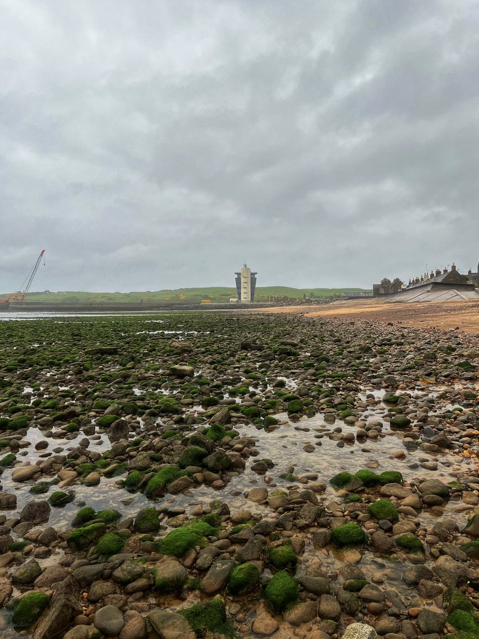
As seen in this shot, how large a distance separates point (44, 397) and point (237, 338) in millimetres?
15674

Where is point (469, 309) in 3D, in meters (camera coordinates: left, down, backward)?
(-24.16, -1.03, -37.22)

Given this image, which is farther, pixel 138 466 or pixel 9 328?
pixel 9 328

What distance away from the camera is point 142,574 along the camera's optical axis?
12.6 ft

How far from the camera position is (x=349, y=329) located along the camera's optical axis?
28.5 m

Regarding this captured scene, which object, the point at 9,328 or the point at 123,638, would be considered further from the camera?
the point at 9,328

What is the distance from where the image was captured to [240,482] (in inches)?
231

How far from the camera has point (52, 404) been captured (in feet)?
32.6

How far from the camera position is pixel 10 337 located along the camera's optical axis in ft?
102

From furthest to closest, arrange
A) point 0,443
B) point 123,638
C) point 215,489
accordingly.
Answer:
point 0,443, point 215,489, point 123,638

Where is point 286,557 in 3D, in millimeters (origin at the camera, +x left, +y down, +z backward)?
(-518, 2614, -3900)

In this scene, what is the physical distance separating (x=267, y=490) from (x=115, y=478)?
8.69 ft

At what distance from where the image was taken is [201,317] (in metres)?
62.0

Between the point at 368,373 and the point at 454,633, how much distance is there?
10.1 metres

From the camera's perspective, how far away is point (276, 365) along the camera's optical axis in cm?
1510

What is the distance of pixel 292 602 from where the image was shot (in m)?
3.40

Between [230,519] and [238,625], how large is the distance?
1632 millimetres

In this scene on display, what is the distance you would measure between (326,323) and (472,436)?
30600 mm

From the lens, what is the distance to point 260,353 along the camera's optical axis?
17.8 metres

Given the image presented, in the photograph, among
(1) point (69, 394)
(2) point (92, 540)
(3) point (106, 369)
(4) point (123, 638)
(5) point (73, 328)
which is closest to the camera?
(4) point (123, 638)

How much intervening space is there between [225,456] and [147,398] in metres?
5.07

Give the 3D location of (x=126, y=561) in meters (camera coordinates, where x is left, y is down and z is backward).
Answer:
(1.27, 2.72, -3.99)
